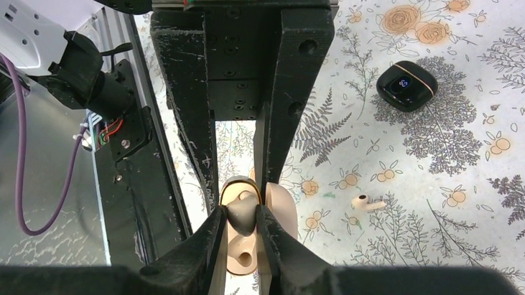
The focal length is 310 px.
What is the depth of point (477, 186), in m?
0.272
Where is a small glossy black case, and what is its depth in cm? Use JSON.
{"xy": [406, 85], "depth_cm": 30.5}
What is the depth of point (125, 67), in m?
0.554
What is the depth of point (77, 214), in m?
0.497
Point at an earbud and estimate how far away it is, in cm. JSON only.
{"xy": [360, 203], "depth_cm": 30.4}
